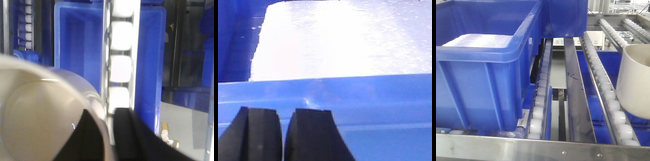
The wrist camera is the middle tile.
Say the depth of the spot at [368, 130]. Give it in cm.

18.5

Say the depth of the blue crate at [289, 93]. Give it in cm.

16.1

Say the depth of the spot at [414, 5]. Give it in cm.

48.2

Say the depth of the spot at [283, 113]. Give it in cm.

16.1

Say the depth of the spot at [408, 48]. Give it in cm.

38.2

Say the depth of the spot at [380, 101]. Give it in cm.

16.2

